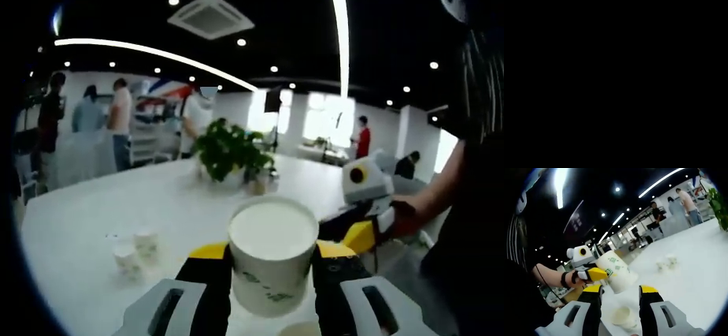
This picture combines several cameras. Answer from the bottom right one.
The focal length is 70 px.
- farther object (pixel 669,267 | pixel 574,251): Pixel 669,267
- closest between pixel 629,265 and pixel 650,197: Pixel 629,265
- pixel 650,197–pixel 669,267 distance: 530.5 cm
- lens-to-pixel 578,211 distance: 60.7 cm
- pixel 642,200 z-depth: 379.8 cm
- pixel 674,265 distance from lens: 30.6 cm
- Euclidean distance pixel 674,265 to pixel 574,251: 45.1 cm
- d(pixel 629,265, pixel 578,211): 83.7 cm
